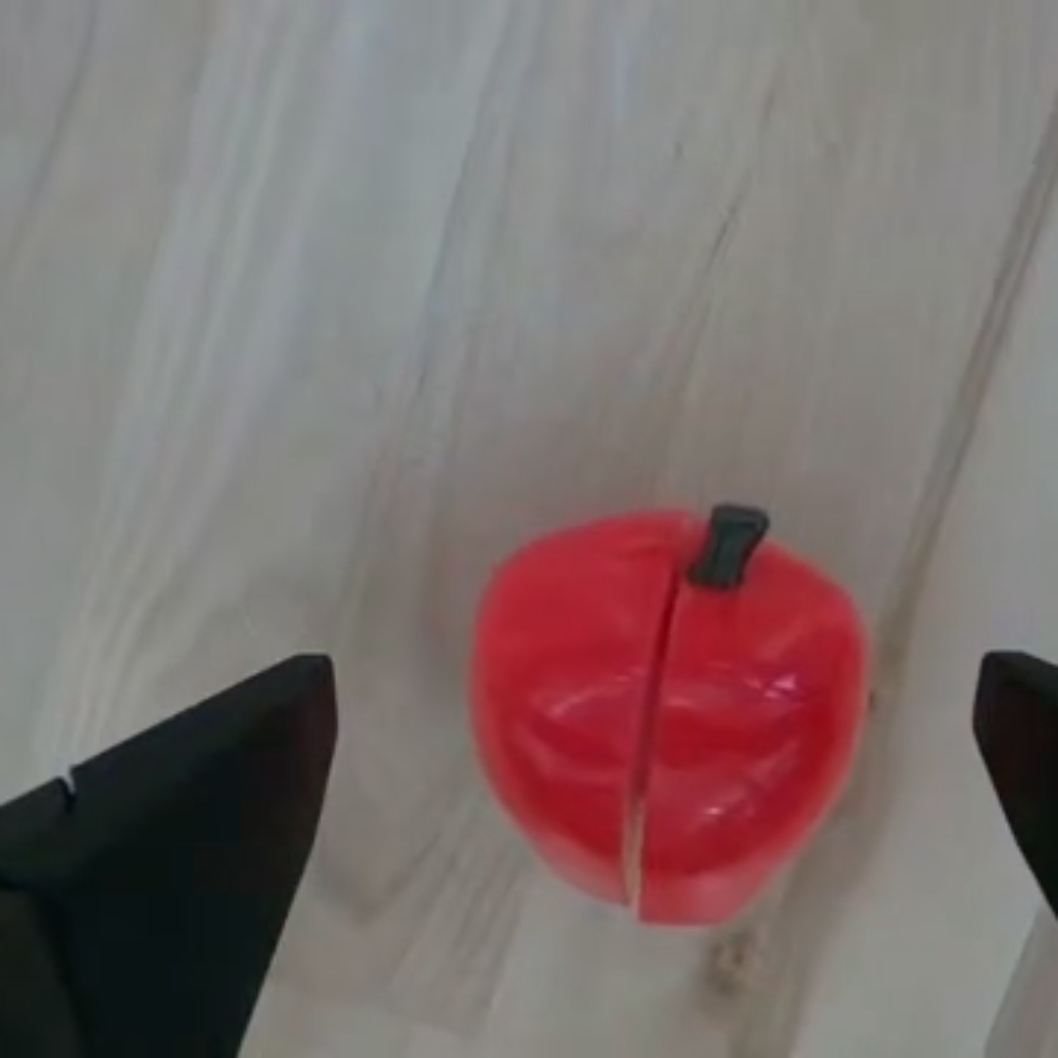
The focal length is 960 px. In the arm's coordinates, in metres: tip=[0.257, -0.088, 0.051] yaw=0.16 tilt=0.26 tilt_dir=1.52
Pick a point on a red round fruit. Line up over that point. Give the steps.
Red round fruit: at (665, 700)
Spot straight below the gripper: (656, 686)
Offset right in the image: about 0.002 m
Offset up in the image: about -0.001 m
Image right, in the arm's axes = (cos(yaw), sin(yaw)) = (cos(0.16), sin(0.16)) = (0.987, 0.159)
Image up, in the arm's axes = (-sin(yaw), cos(yaw)) = (-0.159, 0.987)
Move = offset right * image right + offset up * image up = 0.002 * (0.987, 0.159) + (-0.001) * (-0.159, 0.987) = (0.002, -0.001) m
Goal = tip + move = (0.257, -0.088) + (0.002, -0.001) = (0.259, -0.089) m
Distance to move = sqrt(0.002^2 + (-0.001)^2) = 0.002 m
Lined up before the move (within 0.02 m)? 0.002 < 0.02, so yes
